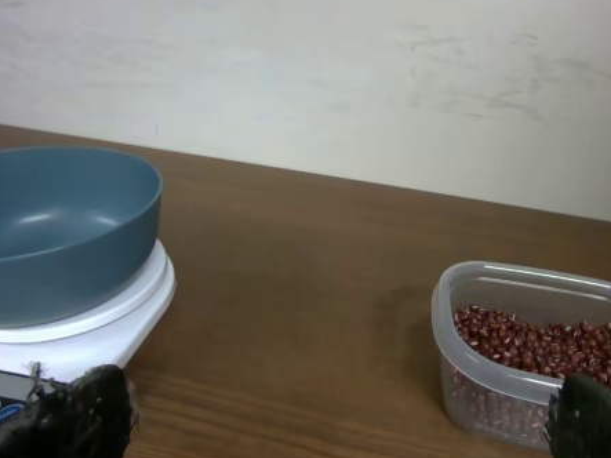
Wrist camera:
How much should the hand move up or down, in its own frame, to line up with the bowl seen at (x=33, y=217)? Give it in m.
Go 0.069 m down.
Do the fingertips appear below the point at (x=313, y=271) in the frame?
Yes.
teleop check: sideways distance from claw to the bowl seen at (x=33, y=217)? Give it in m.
0.254 m to the left, approximately.
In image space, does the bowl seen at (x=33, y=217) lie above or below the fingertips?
In the frame, the bowl seen at (x=33, y=217) is above the fingertips.
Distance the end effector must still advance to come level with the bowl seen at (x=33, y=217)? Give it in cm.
Approximately 25.5 cm.
